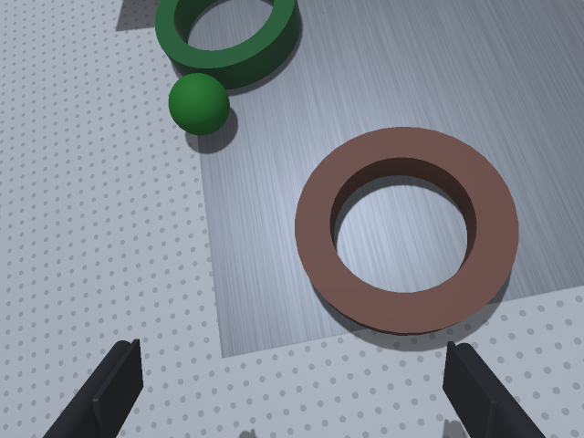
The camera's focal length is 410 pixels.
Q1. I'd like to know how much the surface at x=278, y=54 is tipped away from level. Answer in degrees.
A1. 90

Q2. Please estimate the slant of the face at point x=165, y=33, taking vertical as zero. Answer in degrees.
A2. 90

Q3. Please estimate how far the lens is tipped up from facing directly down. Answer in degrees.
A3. 22

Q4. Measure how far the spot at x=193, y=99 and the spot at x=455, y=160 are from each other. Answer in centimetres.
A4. 16

